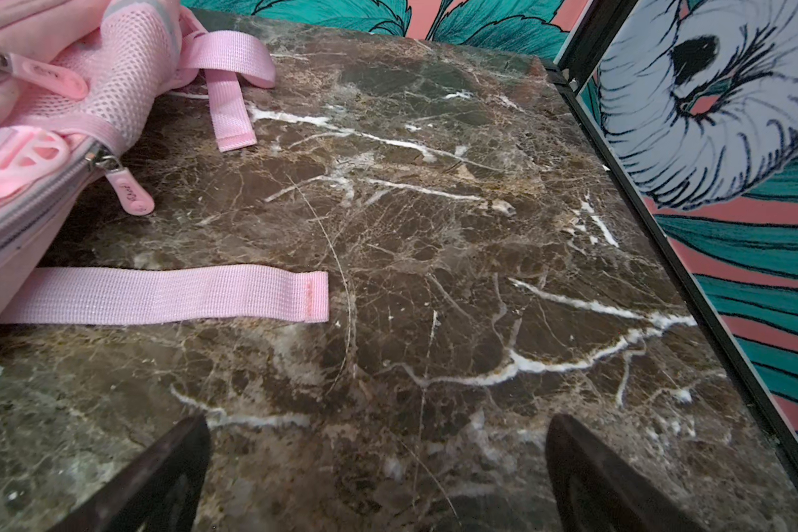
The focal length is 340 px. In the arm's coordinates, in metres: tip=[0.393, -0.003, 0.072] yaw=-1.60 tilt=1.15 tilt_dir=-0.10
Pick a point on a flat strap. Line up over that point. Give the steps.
Flat strap: at (166, 295)
Spot straight below the gripper: (351, 467)
Gap right in the picture ≈ -0.092 m
Gap up in the picture ≈ 0.064 m
Picture right, in the arm's axes = (cos(yaw), sin(yaw)) = (cos(-1.60), sin(-1.60)) = (-0.029, -1.000)
Picture up, in the arm's axes = (-sin(yaw), cos(yaw)) = (1.000, -0.029)
Move = gap right × picture right + gap up × picture up = -0.092 × (-0.029, -1.000) + 0.064 × (1.000, -0.029) = (0.067, 0.090) m
Target = tip + move = (0.393, -0.003) + (0.067, 0.090) = (0.460, 0.087) m
Distance to move = √(0.067² + 0.090²) = 0.112 m
Lined up already (within 0.02 m)? 0.112 ≥ 0.02, so no
